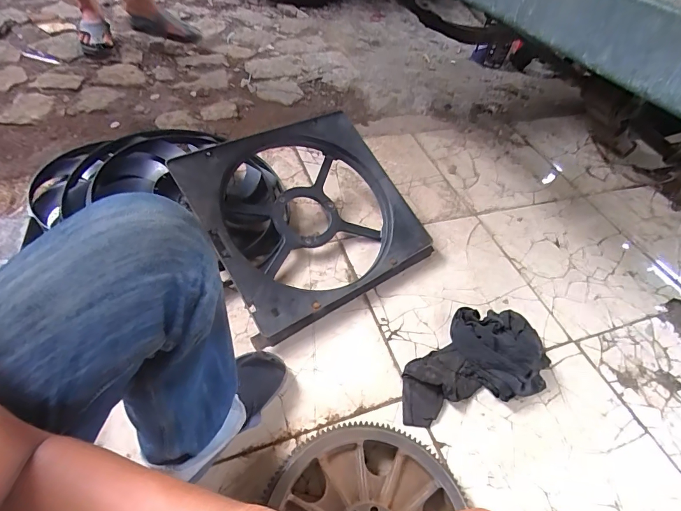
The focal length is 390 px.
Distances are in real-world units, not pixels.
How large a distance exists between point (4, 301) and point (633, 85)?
0.712 m

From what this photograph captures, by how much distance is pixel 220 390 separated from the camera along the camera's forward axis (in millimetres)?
464

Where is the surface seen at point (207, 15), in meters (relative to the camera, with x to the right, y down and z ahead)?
(-0.551, -0.998, 1.616)

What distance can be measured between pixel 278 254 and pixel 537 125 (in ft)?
3.605

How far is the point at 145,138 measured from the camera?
3.085 ft

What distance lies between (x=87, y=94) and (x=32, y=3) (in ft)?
2.436

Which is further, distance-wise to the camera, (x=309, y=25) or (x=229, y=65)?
(x=309, y=25)

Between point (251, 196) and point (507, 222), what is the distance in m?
0.701

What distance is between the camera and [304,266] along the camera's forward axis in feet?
2.946

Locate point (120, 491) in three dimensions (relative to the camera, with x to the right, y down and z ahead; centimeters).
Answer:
(-13.3, 14.3, 23.5)

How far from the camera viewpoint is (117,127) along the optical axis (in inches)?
44.22

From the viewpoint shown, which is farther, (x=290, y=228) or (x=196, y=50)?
(x=196, y=50)

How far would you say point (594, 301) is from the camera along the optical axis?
3.055ft

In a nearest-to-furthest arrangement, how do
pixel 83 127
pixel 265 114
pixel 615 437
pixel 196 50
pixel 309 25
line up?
pixel 615 437 < pixel 83 127 < pixel 265 114 < pixel 196 50 < pixel 309 25

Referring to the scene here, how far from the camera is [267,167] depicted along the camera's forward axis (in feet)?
3.344

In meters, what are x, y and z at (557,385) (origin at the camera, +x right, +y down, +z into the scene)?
(0.430, 0.257, 0.770)

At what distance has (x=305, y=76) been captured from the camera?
57.43 inches

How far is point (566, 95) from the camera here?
147.9 centimetres

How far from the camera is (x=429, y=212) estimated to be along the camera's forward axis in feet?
3.531

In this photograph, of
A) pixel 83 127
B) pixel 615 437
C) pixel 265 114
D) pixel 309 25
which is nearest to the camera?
pixel 615 437

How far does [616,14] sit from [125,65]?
1.353m

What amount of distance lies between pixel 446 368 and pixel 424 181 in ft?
1.921

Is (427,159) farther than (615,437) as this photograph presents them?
Yes
